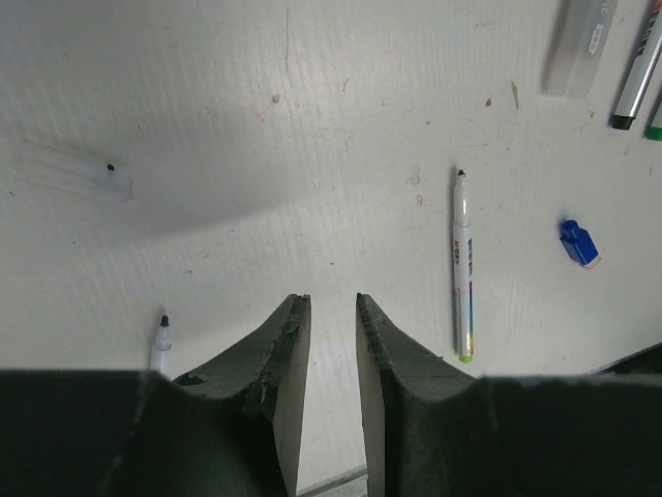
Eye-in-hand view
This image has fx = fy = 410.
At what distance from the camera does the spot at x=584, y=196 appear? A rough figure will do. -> I'd estimate 254 mm.
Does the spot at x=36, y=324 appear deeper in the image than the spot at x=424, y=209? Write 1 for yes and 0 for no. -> 0
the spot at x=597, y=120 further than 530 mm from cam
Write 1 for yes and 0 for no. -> 0
